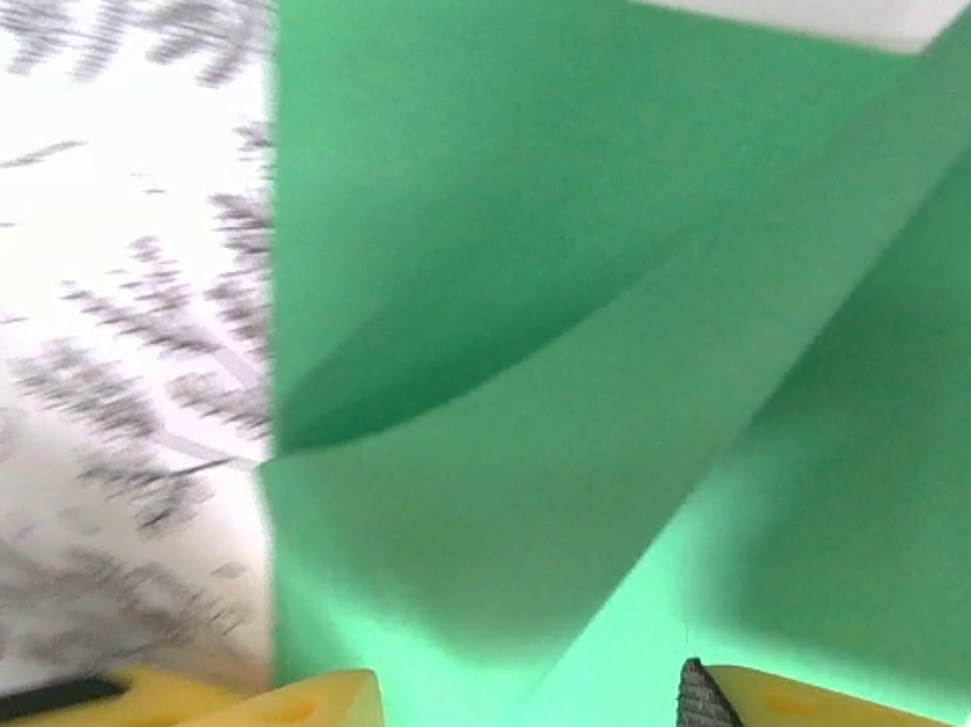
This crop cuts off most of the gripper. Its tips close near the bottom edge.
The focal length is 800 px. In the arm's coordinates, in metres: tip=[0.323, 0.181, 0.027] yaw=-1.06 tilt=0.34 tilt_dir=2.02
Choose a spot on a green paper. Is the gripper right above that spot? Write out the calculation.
Green paper: pixel (574, 218)
Spot straight below the gripper: (573, 623)
Offset right in the image ≈ 0.000 m
Offset up in the image ≈ 0.053 m
Image right, in the arm's axes = (cos(yaw), sin(yaw)) = (cos(-1.06), sin(-1.06)) = (0.489, -0.872)
Image up, in the arm's axes = (-sin(yaw), cos(yaw)) = (0.872, 0.489)
Move = offset right × image right + offset up × image up = 0.000 × (0.489, -0.872) + 0.053 × (0.872, 0.489) = (0.046, 0.026) m
New position = tip + move = (0.323, 0.181) + (0.046, 0.026) = (0.369, 0.207) m
Distance to move = √(0.046² + 0.026²) = 0.053 m
Lined up (within 0.02 m)? 0.053 ≥ 0.02, so no
